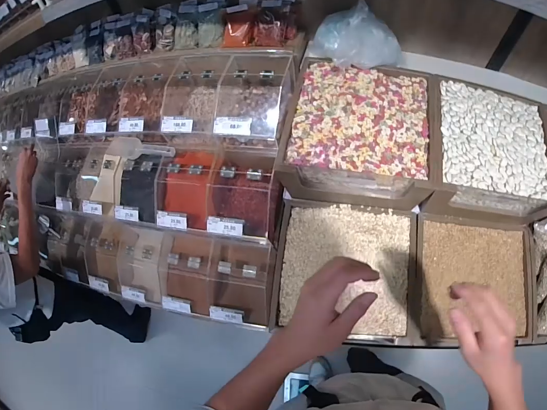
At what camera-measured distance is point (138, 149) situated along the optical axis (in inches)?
34.34

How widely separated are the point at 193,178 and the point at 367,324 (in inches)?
23.35

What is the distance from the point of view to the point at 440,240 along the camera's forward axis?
29.13 inches

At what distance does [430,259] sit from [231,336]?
1.063 metres

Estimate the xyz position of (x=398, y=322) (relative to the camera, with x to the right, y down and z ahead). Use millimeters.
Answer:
(285, 283, 672)

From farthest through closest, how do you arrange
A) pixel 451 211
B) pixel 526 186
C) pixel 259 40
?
pixel 259 40
pixel 451 211
pixel 526 186

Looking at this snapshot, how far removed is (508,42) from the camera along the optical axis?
610mm

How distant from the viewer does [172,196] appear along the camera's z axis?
3.007 feet

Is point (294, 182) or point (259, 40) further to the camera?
point (259, 40)

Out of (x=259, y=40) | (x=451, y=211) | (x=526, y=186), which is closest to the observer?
(x=526, y=186)

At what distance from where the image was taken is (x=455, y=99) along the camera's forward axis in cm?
65.8

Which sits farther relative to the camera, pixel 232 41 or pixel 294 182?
pixel 232 41

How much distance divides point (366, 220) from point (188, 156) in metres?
0.536

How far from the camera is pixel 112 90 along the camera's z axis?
1.037 meters

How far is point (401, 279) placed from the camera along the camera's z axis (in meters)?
0.715

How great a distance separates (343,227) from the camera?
0.771m

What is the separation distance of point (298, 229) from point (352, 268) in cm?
47.7

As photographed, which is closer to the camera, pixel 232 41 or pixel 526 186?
pixel 526 186

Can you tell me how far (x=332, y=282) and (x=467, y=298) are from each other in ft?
0.501

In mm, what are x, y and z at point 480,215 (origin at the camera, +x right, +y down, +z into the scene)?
(526, 25, 689)

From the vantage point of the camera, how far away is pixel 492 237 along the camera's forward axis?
70.5 cm

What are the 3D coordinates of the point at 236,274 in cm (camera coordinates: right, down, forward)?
(-11.5, 20.3, 93.4)

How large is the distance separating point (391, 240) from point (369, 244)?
2.43 inches
